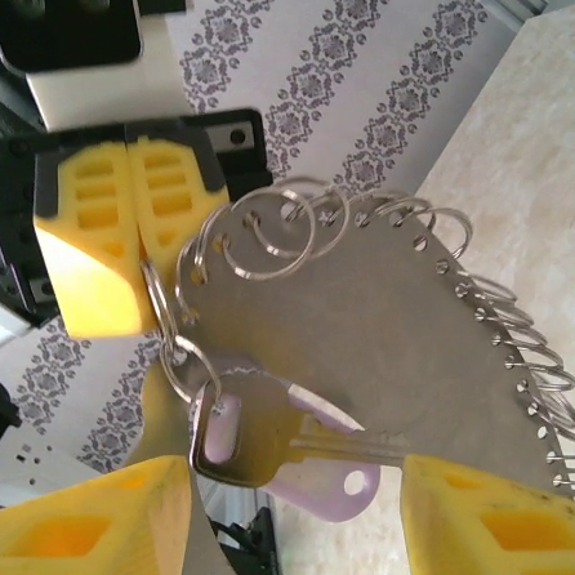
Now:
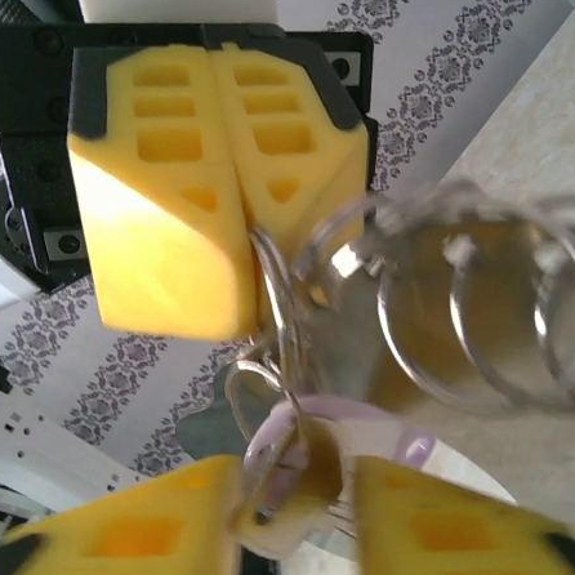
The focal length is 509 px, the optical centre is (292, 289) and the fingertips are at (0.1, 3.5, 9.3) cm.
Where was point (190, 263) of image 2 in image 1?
[111, 289]
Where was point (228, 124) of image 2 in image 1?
[136, 197]
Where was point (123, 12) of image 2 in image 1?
[73, 119]
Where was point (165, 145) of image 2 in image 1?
[95, 216]
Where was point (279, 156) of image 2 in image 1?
[166, 216]
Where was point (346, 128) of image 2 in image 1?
[213, 191]
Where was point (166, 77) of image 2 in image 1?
[97, 169]
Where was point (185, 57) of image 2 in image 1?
[110, 152]
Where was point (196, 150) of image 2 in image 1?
[114, 218]
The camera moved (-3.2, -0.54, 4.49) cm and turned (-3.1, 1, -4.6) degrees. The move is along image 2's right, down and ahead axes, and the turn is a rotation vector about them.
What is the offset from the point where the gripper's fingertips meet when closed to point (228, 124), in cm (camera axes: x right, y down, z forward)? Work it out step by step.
Same point in image 1: (136, 197)
Lens distortion: small
Without the rotation = (136, 197) rotated by (3.1, -1, 4.6) degrees = (133, 155)
Shift in x = 133 - 228 = -95 px
Pixels from centre = 133 - 292 = -159 px
Depth = (focal length * move right - pixels from centre * move ahead) / shift = (509 * (-3.2) - (-159) * 4.49) / (-95) = (-1628.8 - (-713.91)) / (-95) = -914.89 / (-95) = 9.6 cm
Right of the camera = (x - centre x) * depth / focal length = (228 - 292) * 9.6 / 509 = -1.2 cm
Down from the camera = (y - centre y) * depth / focal length = (124 - 289) * 9.6 / 509 = -3.1 cm
From the fingertips = (right, down, depth) - fingertips = (-1.2, -3.1, 9.6) - (0.1, 3.5, 9.3) = (-1.3, -6.6, 0.3) cm
Between the fingers? no
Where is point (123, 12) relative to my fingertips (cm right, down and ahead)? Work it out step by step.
Same point in image 1: (73, 119)
Lens distortion: small
Without the rotation = (73, 119) rotated by (3.1, -1, 4.6) degrees = (74, 68)
Shift in y = 68 - 12 = 56 px
Pixels from centre = 68 - 289 = -221 px
Depth = (focal length * move down - pixels from centre * move ahead) / shift = (509 * (-0.54) - (-221) * 4.49) / 56 = (-274.86 - (-992.29)) / 56 = 717.43 / 56 = 12.8 cm
Right of the camera = (x - centre x) * depth / focal length = (123 - 292) * 12.8 / 509 = -4.2 cm
Down from the camera = (y - centre y) * depth / focal length = (12 - 289) * 12.8 / 509 = -7.0 cm
From the fingertips = (right, down, depth) - fingertips = (-4.2, -7.0, 12.8) - (0.1, 3.5, 9.3) = (-4.3, -10.5, 3.5) cm
Between the fingers? no
